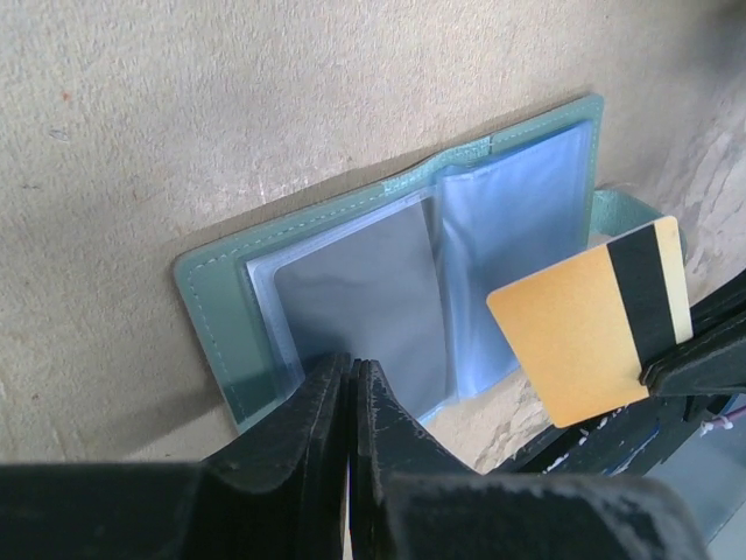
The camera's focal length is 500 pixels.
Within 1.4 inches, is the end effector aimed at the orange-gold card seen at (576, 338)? no
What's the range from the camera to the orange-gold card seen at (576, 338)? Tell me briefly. Roughly 6.3 inches from the viewpoint.
